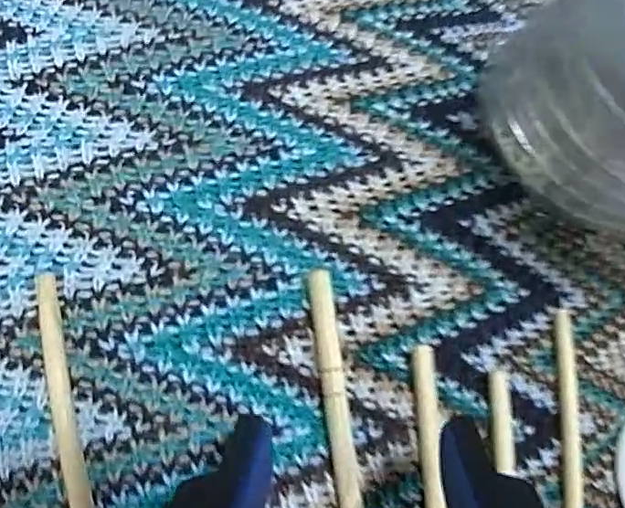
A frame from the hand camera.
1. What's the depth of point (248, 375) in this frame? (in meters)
0.136 meters
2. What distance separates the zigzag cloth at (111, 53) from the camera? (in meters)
0.155 meters
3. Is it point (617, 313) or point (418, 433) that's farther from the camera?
Point (617, 313)
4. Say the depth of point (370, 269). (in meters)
0.155 meters
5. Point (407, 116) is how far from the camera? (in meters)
0.177 meters
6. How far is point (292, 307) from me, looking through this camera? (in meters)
0.146 meters
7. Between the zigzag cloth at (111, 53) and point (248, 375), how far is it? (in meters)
0.103 meters
